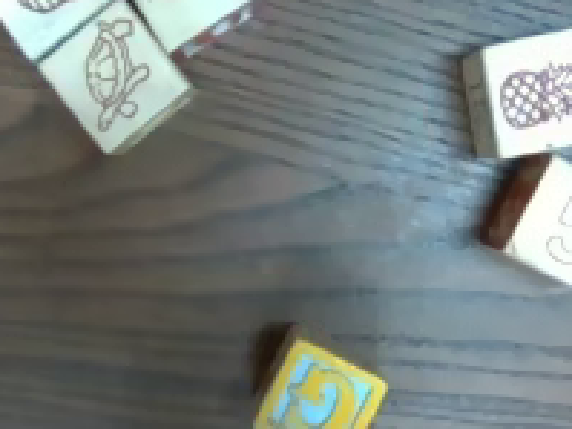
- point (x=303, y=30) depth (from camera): 29 centimeters.
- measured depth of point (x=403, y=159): 29 centimeters.
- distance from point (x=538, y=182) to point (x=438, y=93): 5 centimeters.
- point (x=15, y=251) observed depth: 29 centimeters.
